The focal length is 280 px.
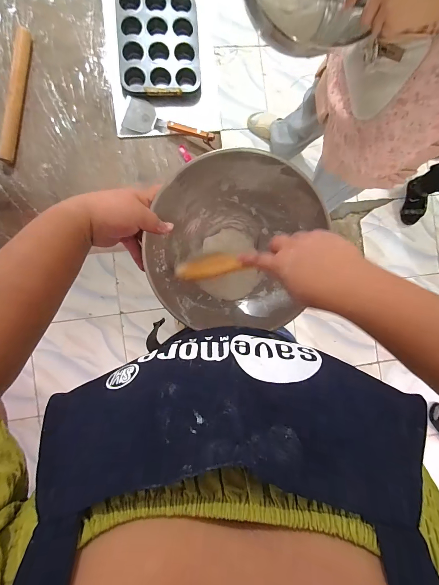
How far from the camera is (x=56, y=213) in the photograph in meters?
0.273

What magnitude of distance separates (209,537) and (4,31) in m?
0.990

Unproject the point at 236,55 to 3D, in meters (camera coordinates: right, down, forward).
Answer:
(0.081, -1.121, 1.317)

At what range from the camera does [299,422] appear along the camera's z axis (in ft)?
0.569

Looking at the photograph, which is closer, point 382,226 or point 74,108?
point 74,108

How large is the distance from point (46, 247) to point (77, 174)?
46.1 cm

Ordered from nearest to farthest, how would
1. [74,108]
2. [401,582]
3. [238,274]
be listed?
[401,582]
[238,274]
[74,108]

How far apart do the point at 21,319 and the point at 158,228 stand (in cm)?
17.4

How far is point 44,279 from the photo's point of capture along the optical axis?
0.284 m

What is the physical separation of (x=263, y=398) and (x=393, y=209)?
4.906 feet

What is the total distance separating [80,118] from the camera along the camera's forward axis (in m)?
0.651

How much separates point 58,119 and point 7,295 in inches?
23.05

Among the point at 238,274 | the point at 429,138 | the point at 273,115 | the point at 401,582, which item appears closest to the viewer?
the point at 401,582

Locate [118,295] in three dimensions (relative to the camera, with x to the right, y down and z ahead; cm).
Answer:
(-44.6, 1.2, 123.7)

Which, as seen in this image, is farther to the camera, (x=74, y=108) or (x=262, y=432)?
(x=74, y=108)

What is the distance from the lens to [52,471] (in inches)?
6.23

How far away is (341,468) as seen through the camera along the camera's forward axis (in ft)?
0.516

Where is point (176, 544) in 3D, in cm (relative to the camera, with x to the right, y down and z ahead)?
(-2.1, 12.4, 13.7)

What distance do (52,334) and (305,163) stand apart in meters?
1.291

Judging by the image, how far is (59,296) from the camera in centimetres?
31.1

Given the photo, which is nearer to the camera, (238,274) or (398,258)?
(238,274)

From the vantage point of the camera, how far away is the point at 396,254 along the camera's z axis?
4.497 ft

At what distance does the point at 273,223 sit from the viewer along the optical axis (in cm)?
43.4
